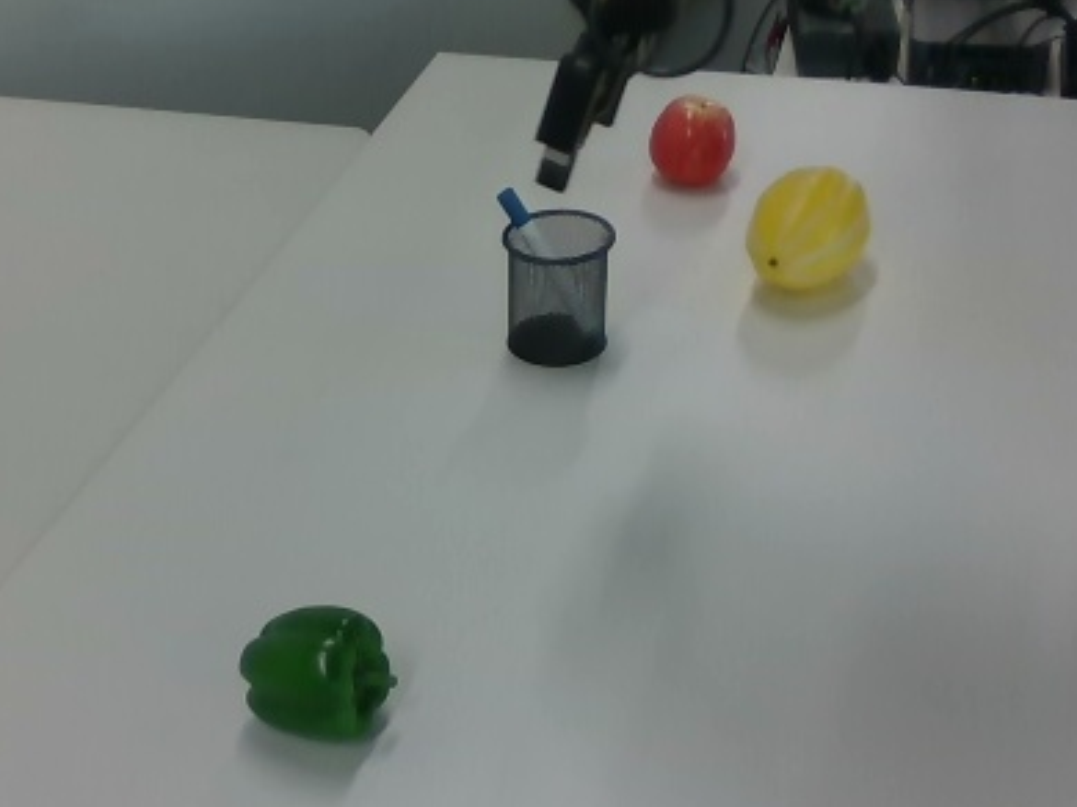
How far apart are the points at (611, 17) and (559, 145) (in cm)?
8.3
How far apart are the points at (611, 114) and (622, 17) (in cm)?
14.2
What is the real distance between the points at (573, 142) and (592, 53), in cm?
5.5
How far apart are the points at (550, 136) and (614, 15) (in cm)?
8.2
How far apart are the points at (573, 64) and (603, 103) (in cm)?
4.8
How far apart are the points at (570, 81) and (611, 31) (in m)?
0.040
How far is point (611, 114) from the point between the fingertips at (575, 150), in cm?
4.5
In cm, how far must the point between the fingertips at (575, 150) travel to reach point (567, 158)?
5.6
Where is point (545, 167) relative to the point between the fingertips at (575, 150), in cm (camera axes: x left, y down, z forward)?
2.7, 2.1, -4.9
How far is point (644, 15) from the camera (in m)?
1.029
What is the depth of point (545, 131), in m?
1.063
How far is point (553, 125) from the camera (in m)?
1.070
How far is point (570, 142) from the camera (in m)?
1.059
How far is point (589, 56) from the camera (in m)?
1.044
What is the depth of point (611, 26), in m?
1.036
